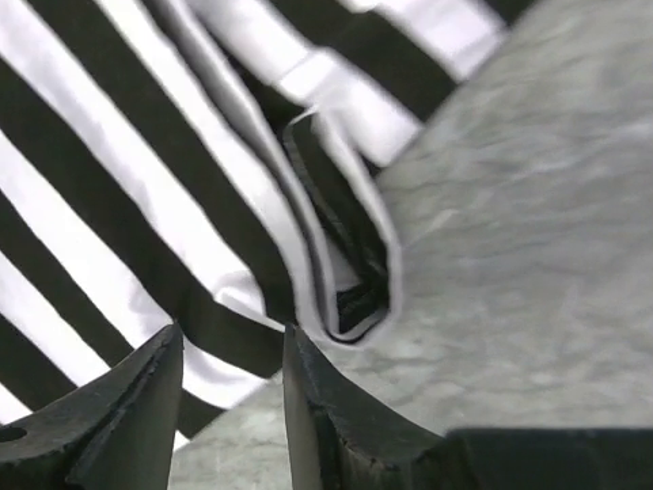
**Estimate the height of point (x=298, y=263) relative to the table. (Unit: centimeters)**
Its height is 2.2cm.

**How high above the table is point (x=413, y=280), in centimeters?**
It's 0.0cm up.

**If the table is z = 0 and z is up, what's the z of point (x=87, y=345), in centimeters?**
Its height is 2.3cm.

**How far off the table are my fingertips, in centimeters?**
The tips are 7.2cm up.

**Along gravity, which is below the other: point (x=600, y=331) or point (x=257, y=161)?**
It's point (x=600, y=331).

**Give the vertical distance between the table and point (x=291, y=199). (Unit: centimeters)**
Its height is 1.9cm.

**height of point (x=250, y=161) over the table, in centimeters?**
It's 2.2cm up.

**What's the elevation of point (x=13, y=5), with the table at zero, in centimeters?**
It's 2.3cm up.

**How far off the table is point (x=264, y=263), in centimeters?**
It's 2.0cm up.

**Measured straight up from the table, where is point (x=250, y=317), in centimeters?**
Its height is 2.2cm.

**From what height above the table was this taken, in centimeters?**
It's 21.0cm up.

